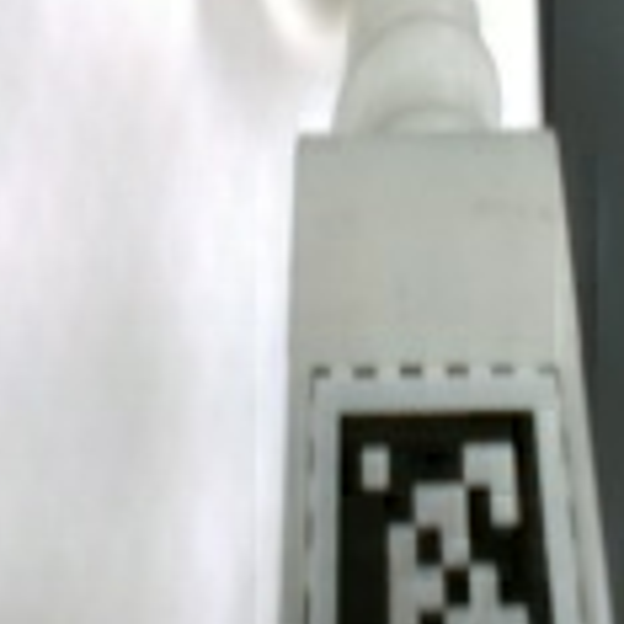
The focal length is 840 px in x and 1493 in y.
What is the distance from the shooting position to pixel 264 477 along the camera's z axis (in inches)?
8.54

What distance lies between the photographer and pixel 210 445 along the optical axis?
216 millimetres

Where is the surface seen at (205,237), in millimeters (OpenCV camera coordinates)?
(-26, -10, 213)

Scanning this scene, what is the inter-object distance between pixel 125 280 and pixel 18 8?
43 mm

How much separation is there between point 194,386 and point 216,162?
0.105ft

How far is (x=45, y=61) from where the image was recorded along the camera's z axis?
20.9cm

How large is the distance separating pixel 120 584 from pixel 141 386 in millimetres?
28

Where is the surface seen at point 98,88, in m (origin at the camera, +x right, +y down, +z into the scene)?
(-0.051, -0.030, 0.210)

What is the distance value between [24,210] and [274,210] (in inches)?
2.34

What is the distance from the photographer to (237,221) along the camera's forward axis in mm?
213

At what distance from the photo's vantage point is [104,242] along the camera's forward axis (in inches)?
8.34

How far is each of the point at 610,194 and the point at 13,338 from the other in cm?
15.4

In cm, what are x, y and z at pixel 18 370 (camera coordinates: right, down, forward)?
(-7.0, 0.8, 21.2)

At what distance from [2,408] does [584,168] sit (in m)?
0.151

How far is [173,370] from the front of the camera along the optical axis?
0.214 m

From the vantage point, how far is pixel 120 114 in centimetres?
21.1

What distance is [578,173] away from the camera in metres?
0.220

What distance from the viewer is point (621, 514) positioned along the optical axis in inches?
8.87
